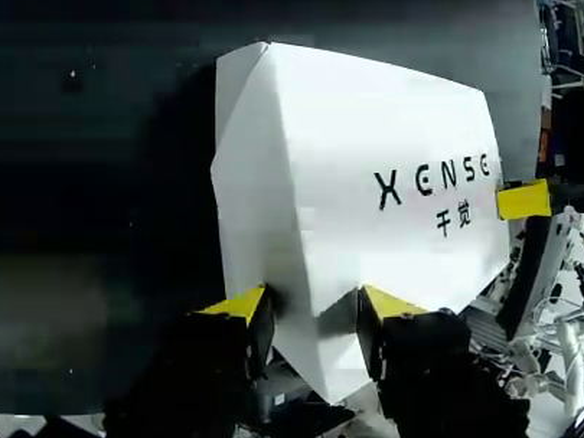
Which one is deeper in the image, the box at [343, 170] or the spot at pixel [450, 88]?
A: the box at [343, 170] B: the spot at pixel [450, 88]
B
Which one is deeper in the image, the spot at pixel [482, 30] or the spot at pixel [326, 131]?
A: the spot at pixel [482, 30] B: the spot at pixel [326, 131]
A
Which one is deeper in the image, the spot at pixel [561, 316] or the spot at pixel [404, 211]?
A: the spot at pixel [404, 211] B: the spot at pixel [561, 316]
B
